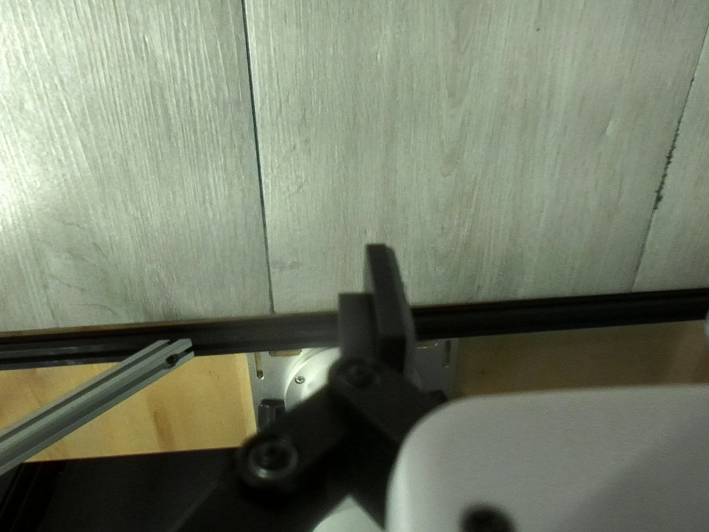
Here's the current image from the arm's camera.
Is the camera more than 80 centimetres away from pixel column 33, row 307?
nope
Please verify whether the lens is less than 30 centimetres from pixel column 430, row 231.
nope
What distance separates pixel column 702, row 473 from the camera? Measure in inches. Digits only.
2.9
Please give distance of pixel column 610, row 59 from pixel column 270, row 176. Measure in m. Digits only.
0.248
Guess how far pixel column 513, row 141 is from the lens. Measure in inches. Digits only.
16.4
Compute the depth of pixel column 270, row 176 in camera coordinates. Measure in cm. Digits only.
41.2
